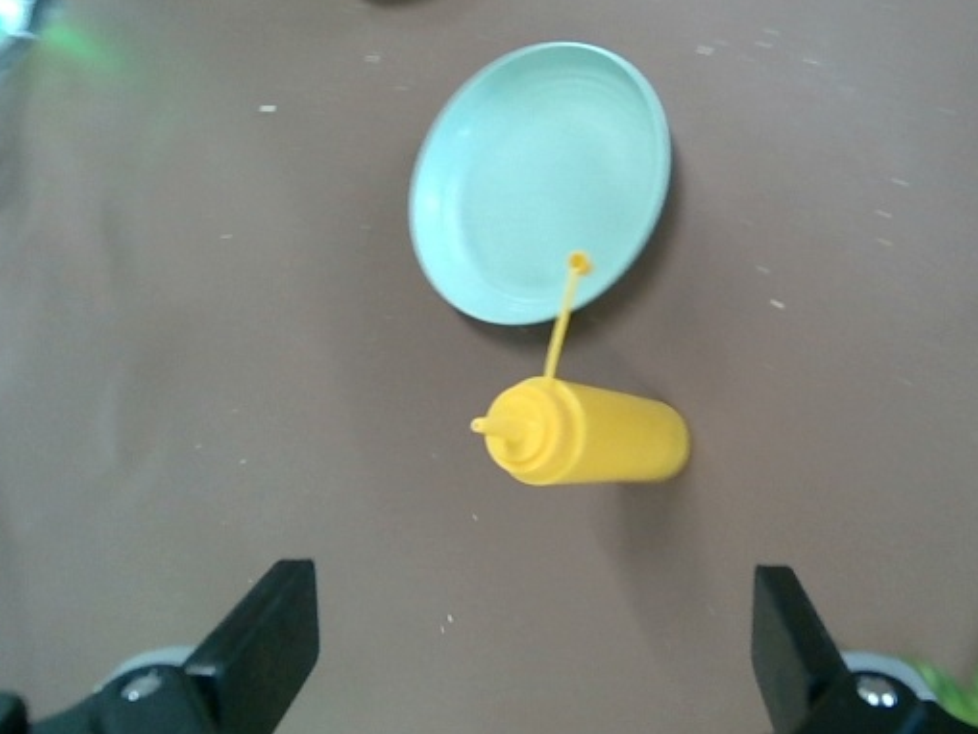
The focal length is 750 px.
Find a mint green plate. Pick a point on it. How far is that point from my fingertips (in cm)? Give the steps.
Where the fingertips would meet: at (542, 581), depth: about 16.4 cm
Mint green plate: at (544, 158), depth: about 52.4 cm
Ahead = object depth - fingertip depth = 52.4 - 16.4 = 36.0 cm
Right of the fingertips: about -2.2 cm
Down from the fingertips: about -16.7 cm
Straight-line distance = sqrt(ahead^2 + right^2 + down^2) = sqrt(36.0^2 + (-2.2)^2 + (-16.7)^2) = 39.7 cm
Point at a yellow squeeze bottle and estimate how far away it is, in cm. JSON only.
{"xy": [554, 431], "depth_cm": 31.2}
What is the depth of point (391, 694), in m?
0.500
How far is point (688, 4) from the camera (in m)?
0.502
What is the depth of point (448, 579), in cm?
49.8
